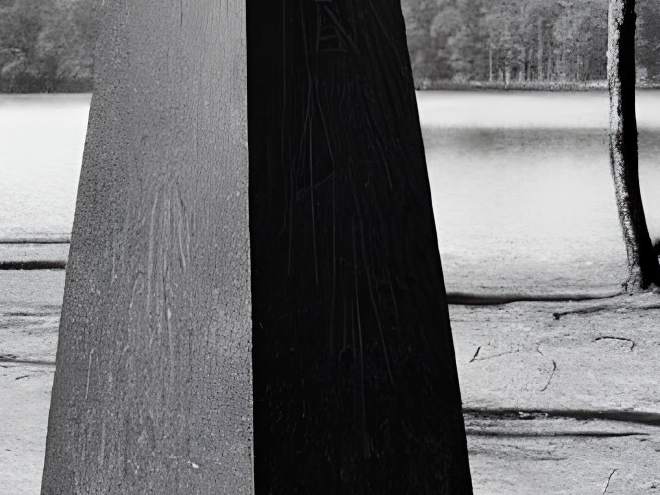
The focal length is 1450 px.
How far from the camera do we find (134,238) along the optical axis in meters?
4.28

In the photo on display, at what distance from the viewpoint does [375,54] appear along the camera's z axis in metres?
4.39

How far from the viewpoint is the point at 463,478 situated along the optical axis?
4.59 meters

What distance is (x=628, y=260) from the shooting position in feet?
46.2

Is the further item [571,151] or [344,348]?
[571,151]

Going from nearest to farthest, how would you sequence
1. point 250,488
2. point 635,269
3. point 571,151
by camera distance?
1. point 250,488
2. point 635,269
3. point 571,151

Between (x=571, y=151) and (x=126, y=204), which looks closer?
(x=126, y=204)

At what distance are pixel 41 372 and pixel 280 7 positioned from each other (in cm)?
670

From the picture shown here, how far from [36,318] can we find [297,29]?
9.24 meters

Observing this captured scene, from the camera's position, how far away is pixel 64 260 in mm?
18814

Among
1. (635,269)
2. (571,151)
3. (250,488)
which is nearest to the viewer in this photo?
(250,488)

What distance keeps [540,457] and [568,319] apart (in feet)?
16.0

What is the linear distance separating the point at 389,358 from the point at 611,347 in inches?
284

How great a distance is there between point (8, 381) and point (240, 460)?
644 centimetres

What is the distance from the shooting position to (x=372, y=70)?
4386 mm

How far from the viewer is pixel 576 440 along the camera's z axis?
8.29 m

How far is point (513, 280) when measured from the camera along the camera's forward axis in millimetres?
16092

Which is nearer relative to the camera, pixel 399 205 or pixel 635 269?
pixel 399 205

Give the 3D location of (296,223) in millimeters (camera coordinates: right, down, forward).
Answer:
(-95, -69, 4098)

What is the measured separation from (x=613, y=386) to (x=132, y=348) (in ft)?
20.4

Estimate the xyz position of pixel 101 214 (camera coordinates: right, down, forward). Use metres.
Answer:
(-0.69, -0.10, 4.39)

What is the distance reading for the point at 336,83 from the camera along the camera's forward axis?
426 cm

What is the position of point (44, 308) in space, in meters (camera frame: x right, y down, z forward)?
(-2.69, 0.57, 13.63)
